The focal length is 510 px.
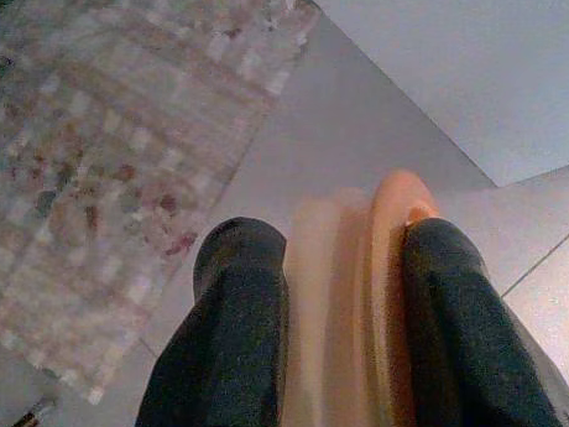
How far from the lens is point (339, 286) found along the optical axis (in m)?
0.078

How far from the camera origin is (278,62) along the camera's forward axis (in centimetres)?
70.3

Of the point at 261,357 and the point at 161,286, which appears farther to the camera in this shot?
the point at 161,286

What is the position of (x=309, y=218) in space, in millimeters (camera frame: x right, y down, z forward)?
(5, 1, 95)

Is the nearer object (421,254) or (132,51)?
(421,254)

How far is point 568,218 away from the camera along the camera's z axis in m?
0.641

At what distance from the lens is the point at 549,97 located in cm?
38.7

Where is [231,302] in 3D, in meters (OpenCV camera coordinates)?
(-0.007, 0.012, 0.068)

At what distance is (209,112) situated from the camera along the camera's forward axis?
713 mm

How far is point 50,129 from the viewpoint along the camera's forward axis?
74.3cm

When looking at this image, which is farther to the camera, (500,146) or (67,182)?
(67,182)

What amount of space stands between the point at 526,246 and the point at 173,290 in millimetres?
480

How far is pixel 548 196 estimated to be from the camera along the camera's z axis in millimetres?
645

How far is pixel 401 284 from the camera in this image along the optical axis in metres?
0.081

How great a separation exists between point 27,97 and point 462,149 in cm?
62.1

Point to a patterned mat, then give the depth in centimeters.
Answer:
(92, 140), 73.3 centimeters

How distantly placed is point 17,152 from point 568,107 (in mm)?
711

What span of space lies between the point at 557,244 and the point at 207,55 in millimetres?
540
